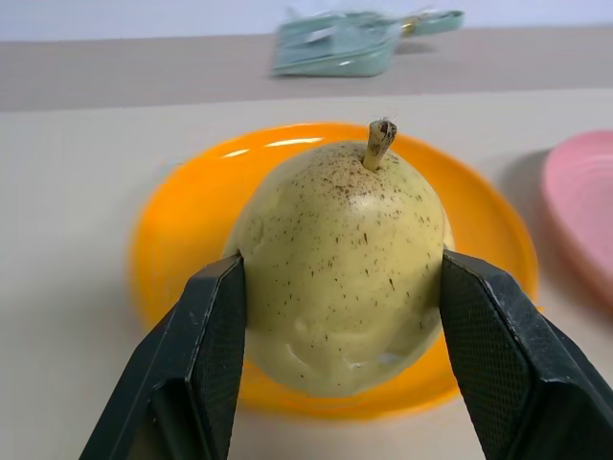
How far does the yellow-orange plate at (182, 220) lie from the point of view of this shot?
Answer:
8.2 in
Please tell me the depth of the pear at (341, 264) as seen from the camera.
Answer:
3.4 in
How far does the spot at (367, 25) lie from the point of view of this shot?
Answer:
16.5 in
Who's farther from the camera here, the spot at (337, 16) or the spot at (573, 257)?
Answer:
The spot at (337, 16)
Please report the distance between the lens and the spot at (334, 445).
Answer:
4.9 in
